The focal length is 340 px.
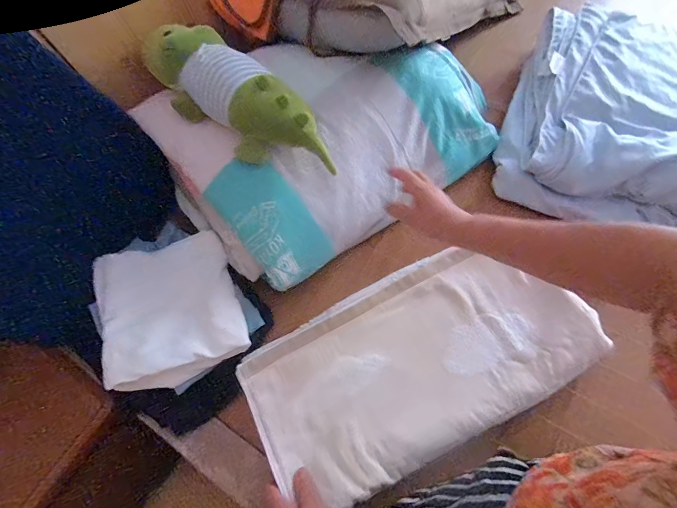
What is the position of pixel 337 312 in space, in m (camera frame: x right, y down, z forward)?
(-0.002, 0.096, 0.560)

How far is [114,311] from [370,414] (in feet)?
1.374

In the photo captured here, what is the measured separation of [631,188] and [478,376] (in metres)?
0.394

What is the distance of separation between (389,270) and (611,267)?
33.7cm

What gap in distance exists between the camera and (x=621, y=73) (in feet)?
2.008

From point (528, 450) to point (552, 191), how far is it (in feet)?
1.383

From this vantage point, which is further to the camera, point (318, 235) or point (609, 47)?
point (609, 47)

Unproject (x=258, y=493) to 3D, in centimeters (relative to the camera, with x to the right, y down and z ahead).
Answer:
(-11.1, 33.5, 47.3)

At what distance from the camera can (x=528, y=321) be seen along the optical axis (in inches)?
20.48

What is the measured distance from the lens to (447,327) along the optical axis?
1.765 feet

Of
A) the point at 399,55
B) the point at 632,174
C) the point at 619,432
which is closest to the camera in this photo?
the point at 619,432

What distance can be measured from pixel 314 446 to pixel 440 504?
0.169 m

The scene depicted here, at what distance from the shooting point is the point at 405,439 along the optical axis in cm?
46.7

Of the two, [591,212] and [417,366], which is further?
[591,212]

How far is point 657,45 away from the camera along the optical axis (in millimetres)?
638

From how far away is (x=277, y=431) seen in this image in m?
0.465

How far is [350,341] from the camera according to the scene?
0.534m

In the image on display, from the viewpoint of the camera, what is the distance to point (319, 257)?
0.562m

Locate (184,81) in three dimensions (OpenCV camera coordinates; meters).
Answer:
(-0.237, -0.266, 0.520)

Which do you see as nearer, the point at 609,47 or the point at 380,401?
the point at 380,401

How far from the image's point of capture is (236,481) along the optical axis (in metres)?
0.480

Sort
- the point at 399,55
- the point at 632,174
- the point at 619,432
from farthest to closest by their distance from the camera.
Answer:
the point at 399,55
the point at 632,174
the point at 619,432

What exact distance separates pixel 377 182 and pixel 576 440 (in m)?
0.482
